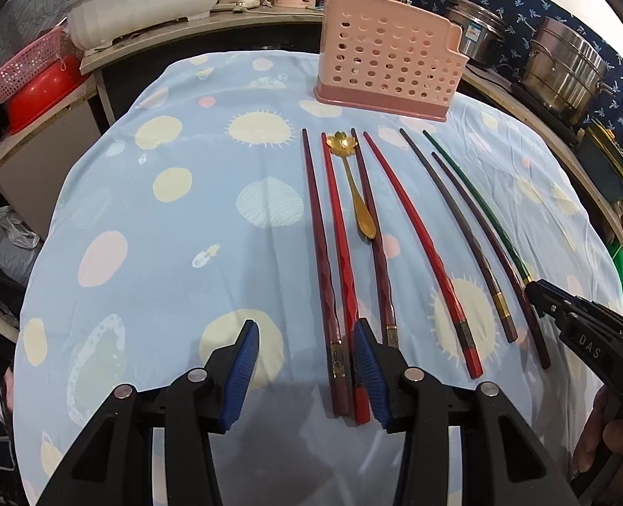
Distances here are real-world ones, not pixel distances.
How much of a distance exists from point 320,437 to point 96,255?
186mm

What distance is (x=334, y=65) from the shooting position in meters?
0.244

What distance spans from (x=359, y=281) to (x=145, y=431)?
13.9 cm

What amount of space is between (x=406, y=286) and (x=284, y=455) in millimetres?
124

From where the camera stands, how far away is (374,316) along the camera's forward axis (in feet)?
0.489

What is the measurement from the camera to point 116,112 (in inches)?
16.71

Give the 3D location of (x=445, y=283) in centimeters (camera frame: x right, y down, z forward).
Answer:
(9.2, 2.0, 16.3)

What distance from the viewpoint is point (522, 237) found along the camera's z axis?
0.208 metres

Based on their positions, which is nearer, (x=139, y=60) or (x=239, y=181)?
(x=239, y=181)

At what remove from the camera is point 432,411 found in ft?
0.190

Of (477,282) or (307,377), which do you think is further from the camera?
(477,282)

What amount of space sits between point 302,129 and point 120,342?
0.775 ft

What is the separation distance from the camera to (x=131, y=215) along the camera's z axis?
163mm

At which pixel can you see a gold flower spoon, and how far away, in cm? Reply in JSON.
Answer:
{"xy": [354, 184], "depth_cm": 20.6}

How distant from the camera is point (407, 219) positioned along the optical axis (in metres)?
0.194

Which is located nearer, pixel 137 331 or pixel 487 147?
pixel 137 331

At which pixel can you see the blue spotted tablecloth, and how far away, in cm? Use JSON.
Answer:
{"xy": [176, 244], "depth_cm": 15.6}

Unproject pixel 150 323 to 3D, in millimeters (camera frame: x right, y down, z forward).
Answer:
(-92, 40, 126)

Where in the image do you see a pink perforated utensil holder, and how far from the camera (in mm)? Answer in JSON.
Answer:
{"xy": [390, 71], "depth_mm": 243}

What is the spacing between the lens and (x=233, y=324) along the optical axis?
0.136 meters
